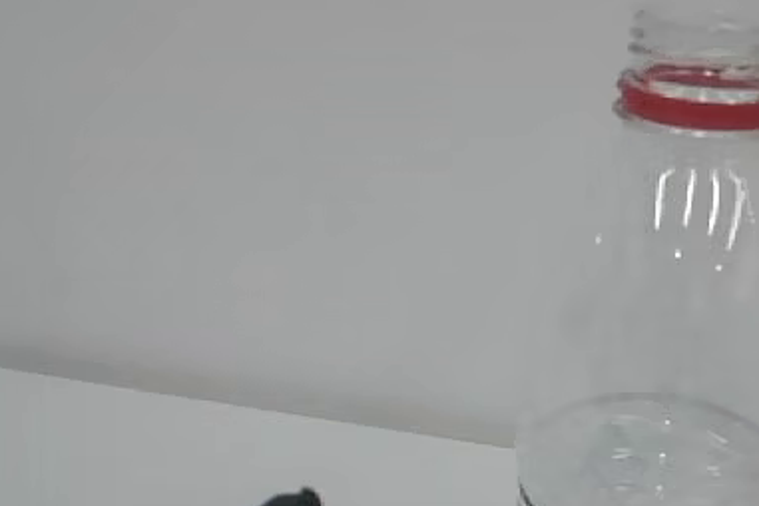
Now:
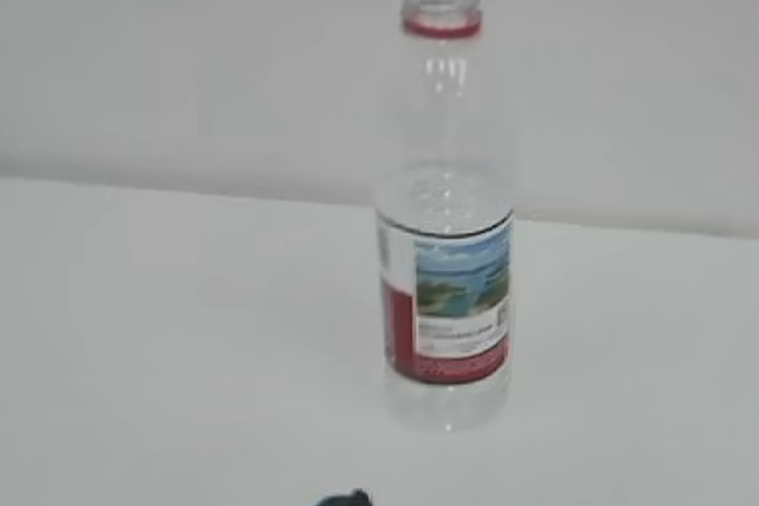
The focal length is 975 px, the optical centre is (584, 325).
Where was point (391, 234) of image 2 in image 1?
out of view
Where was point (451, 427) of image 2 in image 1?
out of view
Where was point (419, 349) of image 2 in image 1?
out of view
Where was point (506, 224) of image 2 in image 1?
out of view
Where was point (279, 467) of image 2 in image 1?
out of view
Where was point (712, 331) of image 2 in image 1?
out of view
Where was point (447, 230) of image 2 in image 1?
out of view
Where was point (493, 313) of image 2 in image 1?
out of view
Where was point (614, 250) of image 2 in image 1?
out of view
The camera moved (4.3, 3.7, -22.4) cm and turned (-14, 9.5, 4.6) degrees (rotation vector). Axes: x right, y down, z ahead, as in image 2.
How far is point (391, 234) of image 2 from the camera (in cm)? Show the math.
Same point in image 1: out of view, so can't triangulate
Estimated depth: about 43.0 cm
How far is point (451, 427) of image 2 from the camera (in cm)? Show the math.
Same point in image 1: out of view, so can't triangulate
Estimated depth: about 49.6 cm
